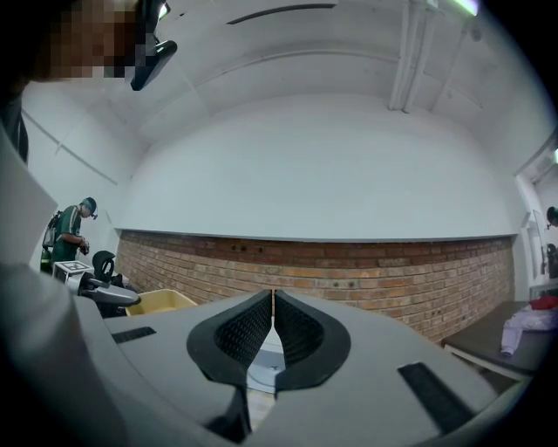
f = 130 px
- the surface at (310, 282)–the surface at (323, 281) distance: 3.0 in
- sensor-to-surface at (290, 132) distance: 37.5 in
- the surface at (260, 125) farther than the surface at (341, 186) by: 14.3 in
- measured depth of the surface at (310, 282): 27.9 in
